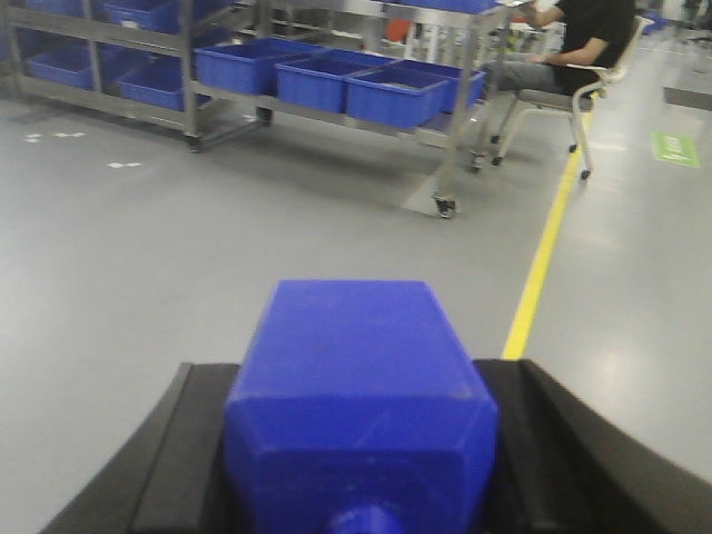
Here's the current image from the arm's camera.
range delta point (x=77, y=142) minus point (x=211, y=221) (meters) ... 0.69
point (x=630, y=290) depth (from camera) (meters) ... 2.11
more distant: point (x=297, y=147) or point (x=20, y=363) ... point (x=297, y=147)
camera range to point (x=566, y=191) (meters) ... 2.93
